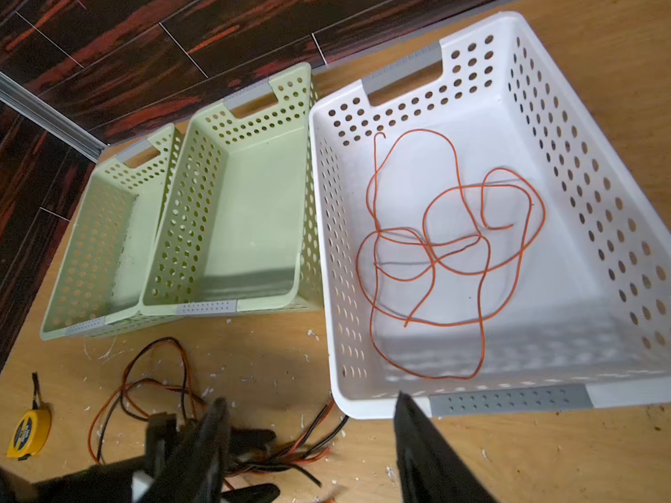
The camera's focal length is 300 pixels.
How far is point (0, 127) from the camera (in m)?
0.665
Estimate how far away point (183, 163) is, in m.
0.430
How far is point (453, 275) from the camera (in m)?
0.279
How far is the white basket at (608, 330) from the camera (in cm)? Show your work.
True size ≈ 30.0 cm
Opposite edges: (500, 13), (532, 410)
Size in the image = √((532 − 500)² + (410 − 13)²) = 398 px
Distance from the camera = focal length × true size ÷ size in the image = 300 × 30.0 ÷ 398 = 22.6 cm
